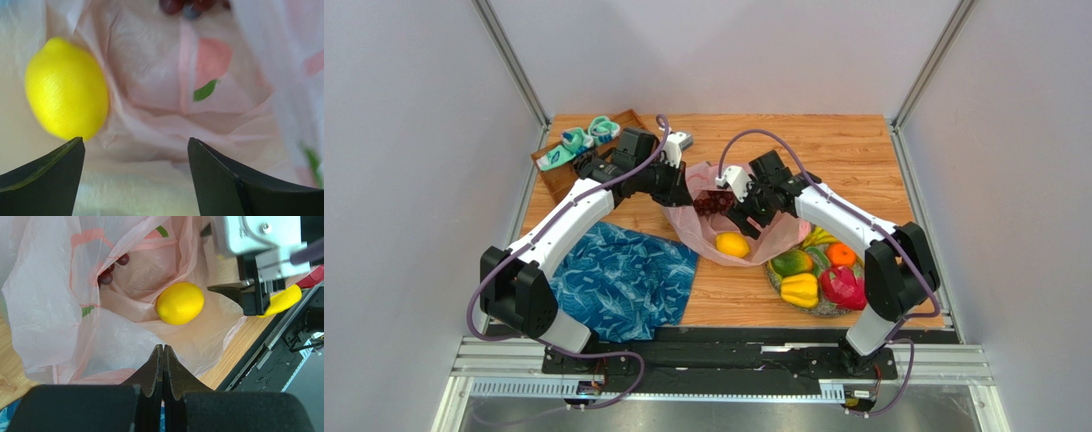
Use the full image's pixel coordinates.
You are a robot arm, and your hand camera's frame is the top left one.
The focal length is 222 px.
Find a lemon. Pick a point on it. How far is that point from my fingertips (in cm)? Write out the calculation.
Where the fingertips would meet: at (135, 143), depth ≈ 14.9 cm
Lemon: at (67, 95), depth ≈ 16.1 cm
Ahead = object depth - fingertip depth = 16.1 - 14.9 = 1.2 cm
Right of the fingertips ≈ -5.0 cm
Down from the fingertips ≈ -3.3 cm
Distance = sqrt(ahead^2 + right^2 + down^2) = sqrt(1.2^2 + (-5.0)^2 + (-3.3)^2) = 6.1 cm
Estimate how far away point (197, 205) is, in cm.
26.1
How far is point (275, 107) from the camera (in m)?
0.237
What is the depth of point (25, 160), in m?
0.243
